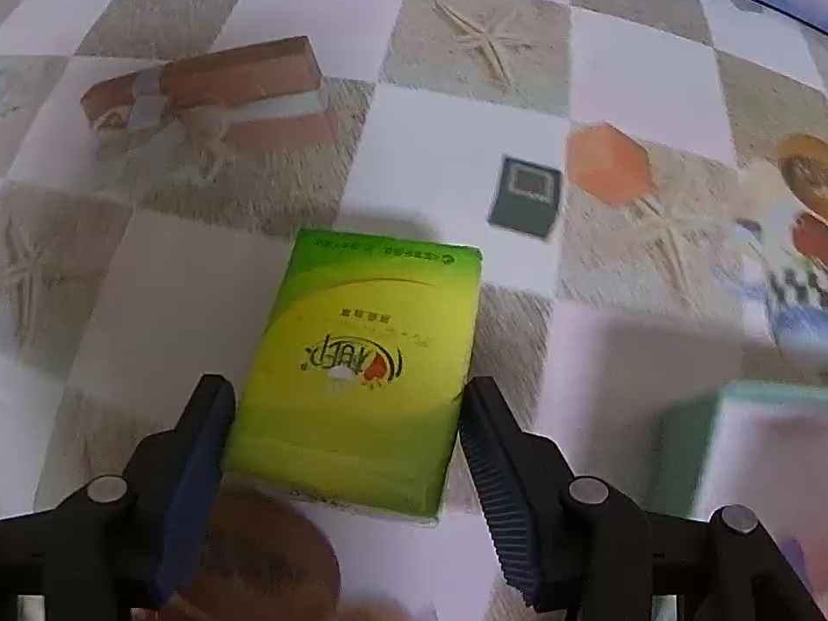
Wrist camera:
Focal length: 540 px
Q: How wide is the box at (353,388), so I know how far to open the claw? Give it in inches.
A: approx. 1.8 in
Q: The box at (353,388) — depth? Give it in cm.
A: approx. 10.9 cm
